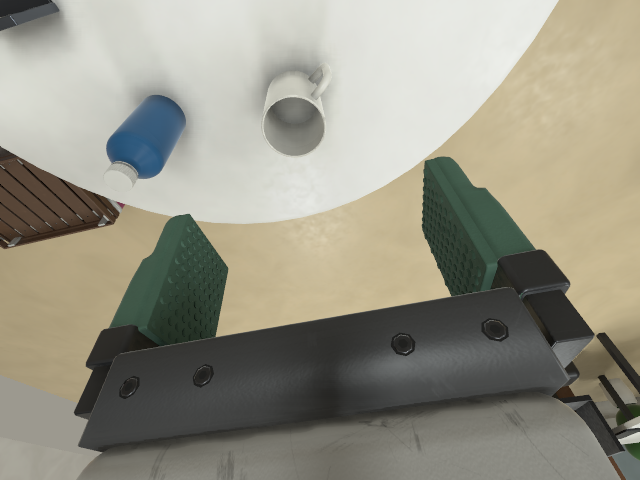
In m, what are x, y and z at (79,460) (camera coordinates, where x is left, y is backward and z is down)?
(4.068, -5.057, 3.730)

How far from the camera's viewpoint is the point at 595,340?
306.9cm

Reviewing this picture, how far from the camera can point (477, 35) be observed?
442mm

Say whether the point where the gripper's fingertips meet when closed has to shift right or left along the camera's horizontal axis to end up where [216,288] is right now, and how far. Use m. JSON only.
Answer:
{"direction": "left", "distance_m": 0.043}

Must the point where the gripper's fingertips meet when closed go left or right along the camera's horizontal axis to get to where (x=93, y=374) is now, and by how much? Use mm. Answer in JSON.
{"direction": "left", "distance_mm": 57}

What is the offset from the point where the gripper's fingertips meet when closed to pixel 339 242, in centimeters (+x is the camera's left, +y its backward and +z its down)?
(-11.9, -164.7, 2.3)

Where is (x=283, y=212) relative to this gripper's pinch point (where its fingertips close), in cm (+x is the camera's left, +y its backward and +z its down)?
(7.7, -52.8, -5.3)

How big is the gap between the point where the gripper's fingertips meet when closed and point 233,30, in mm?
421

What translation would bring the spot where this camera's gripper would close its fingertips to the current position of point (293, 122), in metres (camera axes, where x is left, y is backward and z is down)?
(0.042, -0.384, -0.194)

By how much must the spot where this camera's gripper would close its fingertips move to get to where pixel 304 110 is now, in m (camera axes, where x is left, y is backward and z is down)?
(0.023, -0.371, -0.209)

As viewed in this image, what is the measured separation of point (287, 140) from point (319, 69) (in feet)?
0.362

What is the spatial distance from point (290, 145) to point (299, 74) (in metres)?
0.104

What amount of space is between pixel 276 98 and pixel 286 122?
128mm

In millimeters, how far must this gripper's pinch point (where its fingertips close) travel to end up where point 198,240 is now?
49

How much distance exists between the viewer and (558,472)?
0.139 feet

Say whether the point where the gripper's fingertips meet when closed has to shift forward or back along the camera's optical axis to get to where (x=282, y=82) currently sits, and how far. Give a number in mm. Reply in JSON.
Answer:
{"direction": "forward", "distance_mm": 293}

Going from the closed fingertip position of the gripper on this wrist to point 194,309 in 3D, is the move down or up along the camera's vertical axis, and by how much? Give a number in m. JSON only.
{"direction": "down", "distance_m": 0.034}

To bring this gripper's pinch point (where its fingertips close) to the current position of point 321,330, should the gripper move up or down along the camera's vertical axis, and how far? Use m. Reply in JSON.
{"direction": "down", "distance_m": 0.028}

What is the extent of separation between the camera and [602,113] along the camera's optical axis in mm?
1303

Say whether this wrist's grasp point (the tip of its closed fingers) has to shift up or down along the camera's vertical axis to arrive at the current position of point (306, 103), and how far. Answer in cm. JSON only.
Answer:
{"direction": "up", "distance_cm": 21.7}
